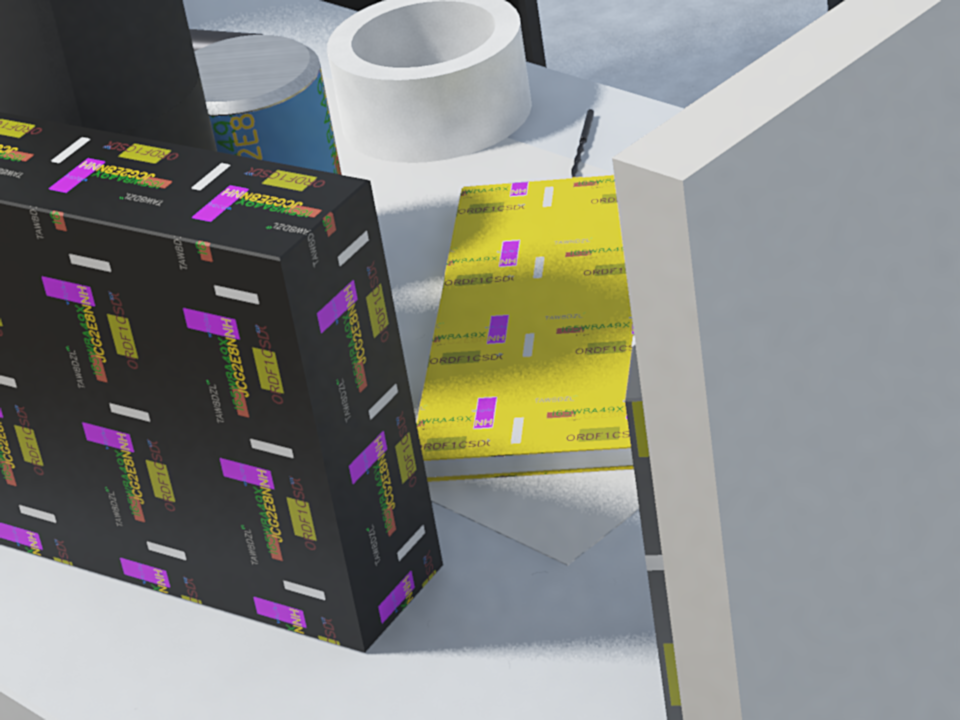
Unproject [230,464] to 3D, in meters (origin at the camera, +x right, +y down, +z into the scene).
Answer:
(-0.094, 0.039, 0.942)

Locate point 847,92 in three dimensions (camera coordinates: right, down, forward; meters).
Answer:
(0.084, -0.061, 0.569)

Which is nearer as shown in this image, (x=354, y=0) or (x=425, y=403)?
(x=425, y=403)

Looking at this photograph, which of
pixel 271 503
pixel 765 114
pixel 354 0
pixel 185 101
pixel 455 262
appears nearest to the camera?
pixel 765 114

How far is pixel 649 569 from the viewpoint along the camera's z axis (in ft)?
2.722

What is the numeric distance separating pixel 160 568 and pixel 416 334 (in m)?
0.199

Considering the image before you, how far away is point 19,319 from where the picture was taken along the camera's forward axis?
37.90 inches

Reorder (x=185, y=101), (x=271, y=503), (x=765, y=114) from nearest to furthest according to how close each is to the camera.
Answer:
(x=765, y=114) → (x=271, y=503) → (x=185, y=101)

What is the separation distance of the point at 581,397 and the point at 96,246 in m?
0.244

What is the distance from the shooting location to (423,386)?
43.71 inches

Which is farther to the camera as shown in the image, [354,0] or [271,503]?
[354,0]

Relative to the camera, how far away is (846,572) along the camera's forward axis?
633 millimetres

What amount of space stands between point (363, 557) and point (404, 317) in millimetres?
232

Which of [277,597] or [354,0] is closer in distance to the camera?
[277,597]

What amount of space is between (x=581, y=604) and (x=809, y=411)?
0.383 m

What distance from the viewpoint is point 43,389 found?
979mm

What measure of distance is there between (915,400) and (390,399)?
34.2 cm

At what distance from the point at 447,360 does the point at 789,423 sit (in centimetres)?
51.8

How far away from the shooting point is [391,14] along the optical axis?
4.356 feet

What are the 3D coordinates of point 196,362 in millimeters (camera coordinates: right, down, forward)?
(-104, 1, 920)

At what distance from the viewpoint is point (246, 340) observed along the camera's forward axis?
2.946ft

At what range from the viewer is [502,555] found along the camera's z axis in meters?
1.002

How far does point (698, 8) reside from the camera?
340.4 centimetres
